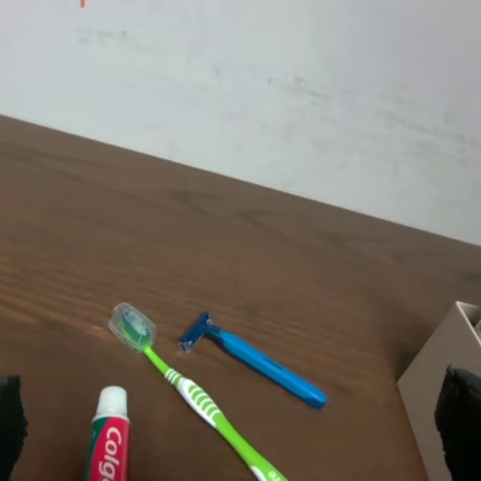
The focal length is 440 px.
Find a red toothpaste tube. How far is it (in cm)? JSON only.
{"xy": [110, 422], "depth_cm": 23.9}
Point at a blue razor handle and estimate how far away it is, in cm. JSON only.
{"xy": [250, 356], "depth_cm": 32.4}
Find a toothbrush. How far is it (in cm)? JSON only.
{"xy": [131, 326], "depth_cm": 31.5}
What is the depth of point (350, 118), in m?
0.569
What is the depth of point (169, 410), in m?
0.281
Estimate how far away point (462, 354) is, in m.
0.289
